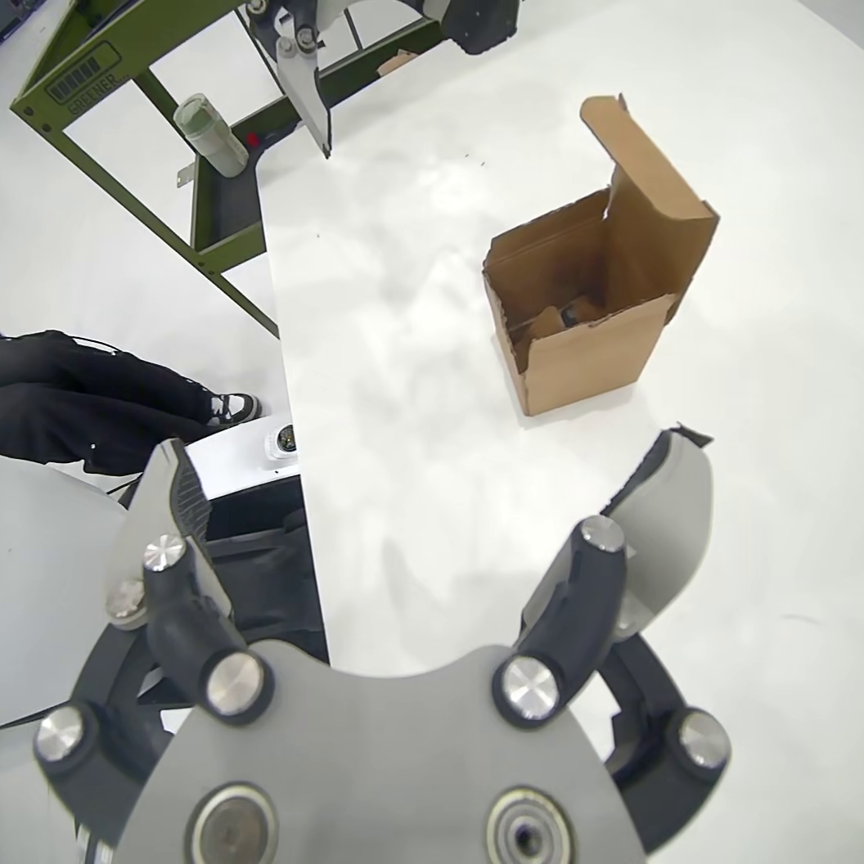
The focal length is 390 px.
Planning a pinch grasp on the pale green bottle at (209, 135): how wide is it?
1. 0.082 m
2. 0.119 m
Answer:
1
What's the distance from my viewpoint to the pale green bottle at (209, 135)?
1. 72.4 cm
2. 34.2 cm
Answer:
1
